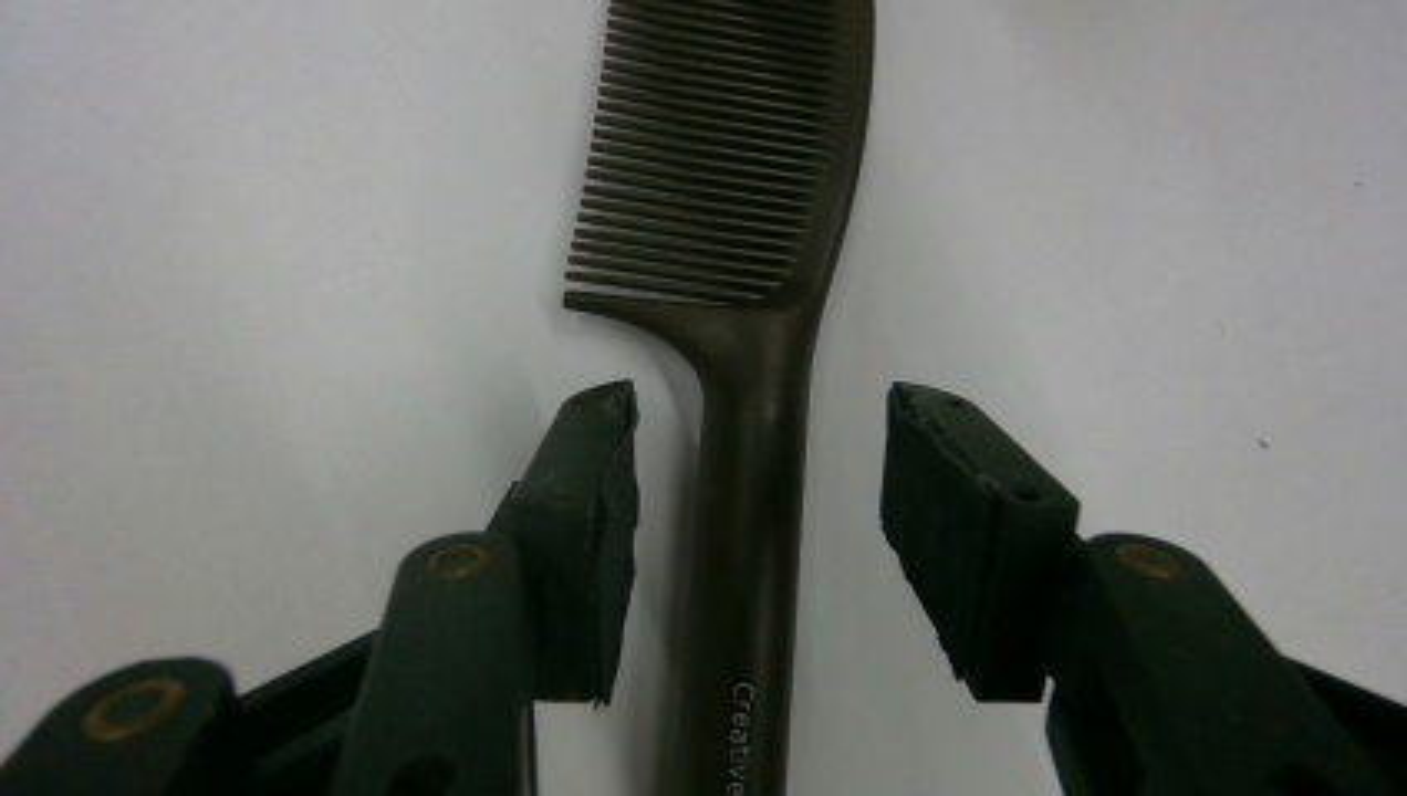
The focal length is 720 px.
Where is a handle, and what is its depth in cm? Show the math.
Position in the image: (741, 631)
Opposite edges: (691, 581), (793, 588)
Size in the image = sqrt((793 - 691)^2 + (588 - 581)^2) = 102 px
Physical size: about 1.7 cm
Distance from the camera = focal length * physical size / size in the image = 720 * 1.7 / 102 = 12.0 cm
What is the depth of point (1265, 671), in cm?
5.4
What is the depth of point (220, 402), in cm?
11.5
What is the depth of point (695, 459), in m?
0.133
